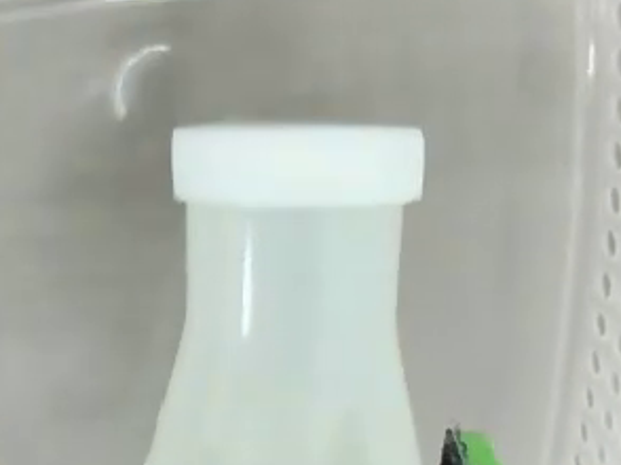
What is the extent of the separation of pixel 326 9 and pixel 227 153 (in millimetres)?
58

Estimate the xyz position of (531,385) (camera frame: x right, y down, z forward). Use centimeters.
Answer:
(6.8, 4.5, 22.4)

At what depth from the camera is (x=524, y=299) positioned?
0.700 feet

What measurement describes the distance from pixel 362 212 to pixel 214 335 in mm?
36

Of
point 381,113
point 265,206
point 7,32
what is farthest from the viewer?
point 381,113

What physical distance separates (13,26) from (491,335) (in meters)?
0.152

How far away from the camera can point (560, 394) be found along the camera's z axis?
0.225 meters

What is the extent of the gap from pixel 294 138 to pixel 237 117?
0.049 metres

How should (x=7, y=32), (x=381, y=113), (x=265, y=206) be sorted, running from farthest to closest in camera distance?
(x=381, y=113), (x=7, y=32), (x=265, y=206)

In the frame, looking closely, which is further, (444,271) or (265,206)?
(444,271)

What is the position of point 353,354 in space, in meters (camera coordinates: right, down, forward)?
(0.008, 0.022, 0.142)

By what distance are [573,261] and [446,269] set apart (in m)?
0.038

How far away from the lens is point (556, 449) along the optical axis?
23.1 centimetres

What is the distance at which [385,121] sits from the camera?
19.0cm

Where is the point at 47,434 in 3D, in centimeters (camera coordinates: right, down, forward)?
(-7.5, 5.8, 20.6)

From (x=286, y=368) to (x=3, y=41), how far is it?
103mm

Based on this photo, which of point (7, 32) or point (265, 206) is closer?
point (265, 206)

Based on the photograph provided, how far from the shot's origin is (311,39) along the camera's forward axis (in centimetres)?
18.0

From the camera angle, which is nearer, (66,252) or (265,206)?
(265,206)

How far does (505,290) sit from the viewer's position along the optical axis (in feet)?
0.693

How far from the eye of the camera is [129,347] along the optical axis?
20.1 cm

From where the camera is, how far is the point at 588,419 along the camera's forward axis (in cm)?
21.4

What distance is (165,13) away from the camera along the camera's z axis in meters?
0.173
